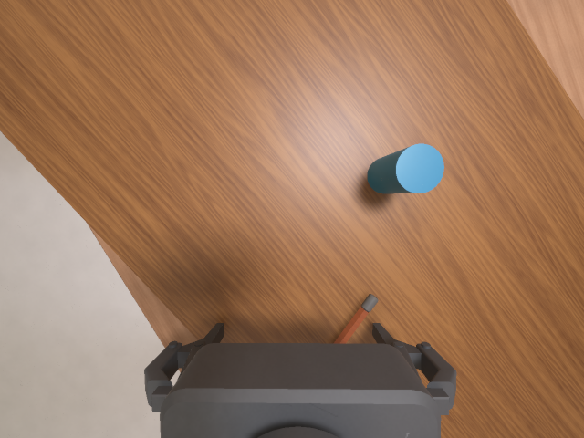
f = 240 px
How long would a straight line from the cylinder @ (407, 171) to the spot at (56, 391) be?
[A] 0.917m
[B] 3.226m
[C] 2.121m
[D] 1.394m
[D]
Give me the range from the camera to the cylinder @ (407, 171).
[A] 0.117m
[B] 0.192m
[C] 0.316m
[A]
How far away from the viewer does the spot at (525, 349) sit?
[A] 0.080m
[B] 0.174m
[B]
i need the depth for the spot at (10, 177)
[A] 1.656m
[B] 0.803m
[B]
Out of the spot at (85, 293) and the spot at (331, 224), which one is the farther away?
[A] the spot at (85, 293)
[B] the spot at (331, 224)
[A]
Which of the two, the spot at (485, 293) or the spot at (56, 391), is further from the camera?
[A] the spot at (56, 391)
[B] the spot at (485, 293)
[A]
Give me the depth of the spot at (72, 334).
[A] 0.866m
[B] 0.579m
[A]
